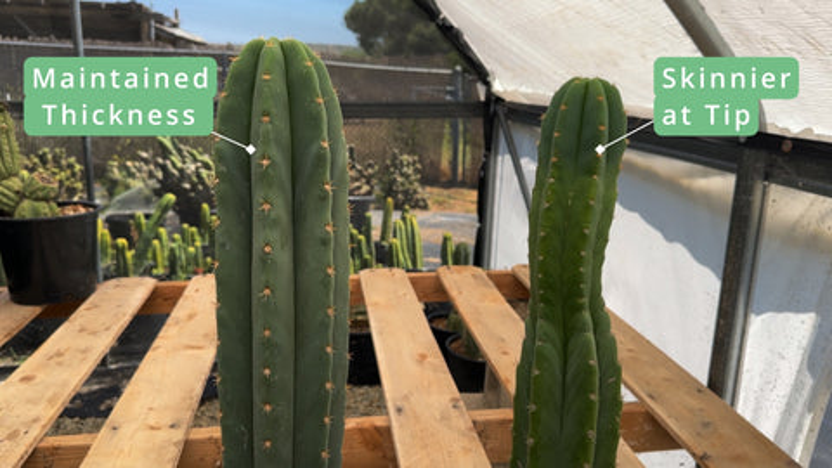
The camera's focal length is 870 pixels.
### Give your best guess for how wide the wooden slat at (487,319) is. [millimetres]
89 millimetres

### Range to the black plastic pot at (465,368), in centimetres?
206.0 centimetres

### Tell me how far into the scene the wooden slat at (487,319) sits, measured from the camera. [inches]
62.8 inches

